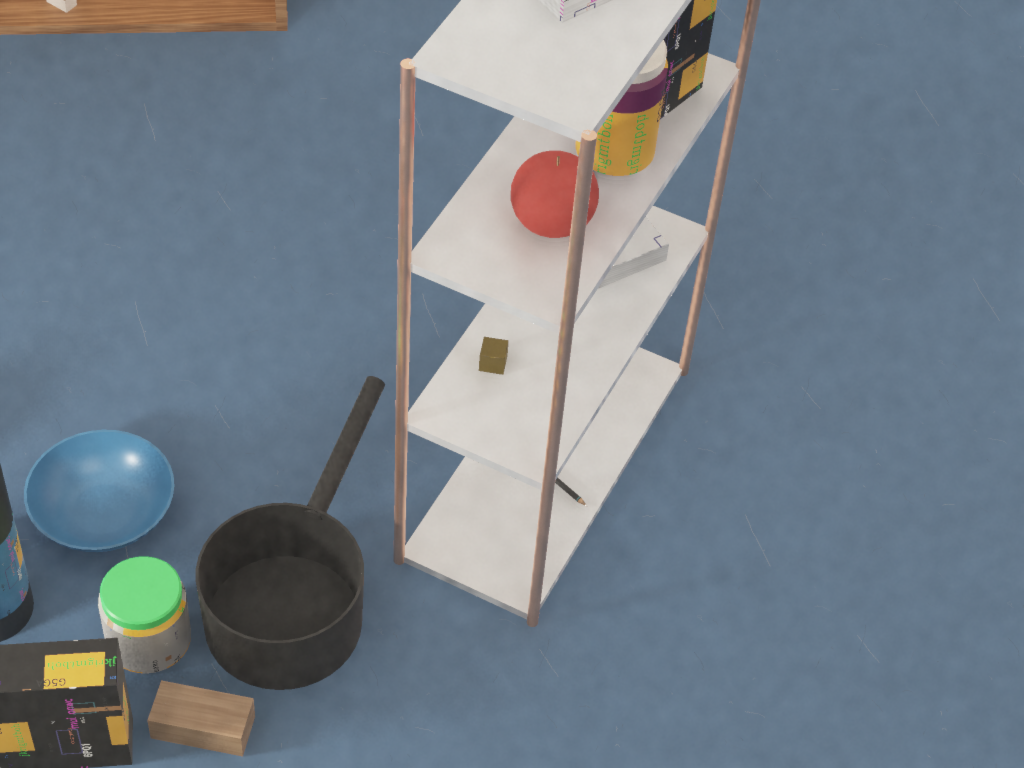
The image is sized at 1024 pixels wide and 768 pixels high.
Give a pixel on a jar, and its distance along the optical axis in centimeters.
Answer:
(145, 613), 196.6 centimeters

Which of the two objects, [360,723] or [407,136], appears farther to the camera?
[360,723]

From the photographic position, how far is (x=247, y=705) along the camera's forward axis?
197.5 cm

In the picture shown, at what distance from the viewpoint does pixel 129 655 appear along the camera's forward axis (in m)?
2.002

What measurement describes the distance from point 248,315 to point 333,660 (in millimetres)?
499

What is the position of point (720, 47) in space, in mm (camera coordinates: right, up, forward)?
(283, 456, 2689)

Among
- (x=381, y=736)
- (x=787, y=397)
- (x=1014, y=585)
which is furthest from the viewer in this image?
(x=787, y=397)

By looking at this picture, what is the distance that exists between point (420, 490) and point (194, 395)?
289 millimetres

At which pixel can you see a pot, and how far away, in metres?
(287, 579), 2.109 metres

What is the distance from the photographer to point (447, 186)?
98.23 inches

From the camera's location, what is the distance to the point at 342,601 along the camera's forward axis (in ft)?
6.876

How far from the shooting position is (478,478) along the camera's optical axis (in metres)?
2.198

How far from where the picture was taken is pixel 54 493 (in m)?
2.153

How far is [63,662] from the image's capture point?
73.18 inches

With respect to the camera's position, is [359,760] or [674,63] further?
[359,760]

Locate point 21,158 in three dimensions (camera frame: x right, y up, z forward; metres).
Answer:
(-0.614, 0.282, 2.485)

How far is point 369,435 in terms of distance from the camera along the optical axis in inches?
88.23

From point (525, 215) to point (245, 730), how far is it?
603mm

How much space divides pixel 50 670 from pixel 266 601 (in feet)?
0.972
